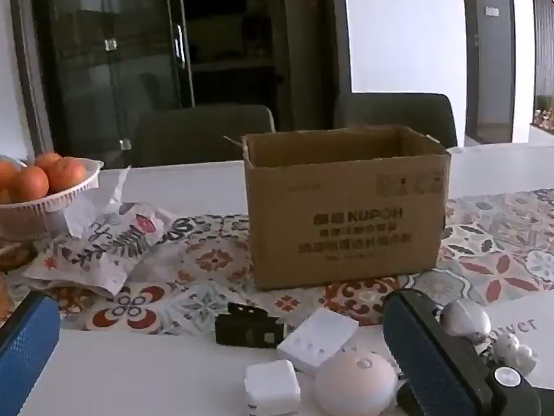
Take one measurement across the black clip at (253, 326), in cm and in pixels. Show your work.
True span ≈ 6.9 cm
Opposite edges: (214, 322), (285, 330)
Span in pixels = √((285 - 214)² + (330 - 322)²) = 71 px
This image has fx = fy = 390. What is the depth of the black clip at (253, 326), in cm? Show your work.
Distance = focal length · true span / span in pixels = 390 · 6.9 / 71 = 37.9 cm
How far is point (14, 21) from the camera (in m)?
1.651
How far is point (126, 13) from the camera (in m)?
1.720
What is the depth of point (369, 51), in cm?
157.8
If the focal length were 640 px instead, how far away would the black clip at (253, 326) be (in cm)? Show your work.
Distance = focal length · true span / span in pixels = 640 · 6.9 / 71 = 62.2 cm
